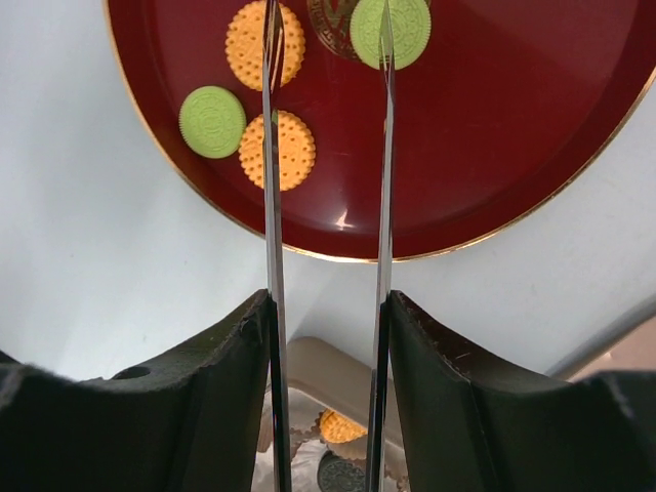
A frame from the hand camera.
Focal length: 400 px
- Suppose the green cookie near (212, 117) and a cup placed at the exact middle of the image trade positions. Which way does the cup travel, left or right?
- Left.
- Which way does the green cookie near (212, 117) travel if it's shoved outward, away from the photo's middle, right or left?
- Left.
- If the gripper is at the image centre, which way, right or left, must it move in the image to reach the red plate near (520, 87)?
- Right.
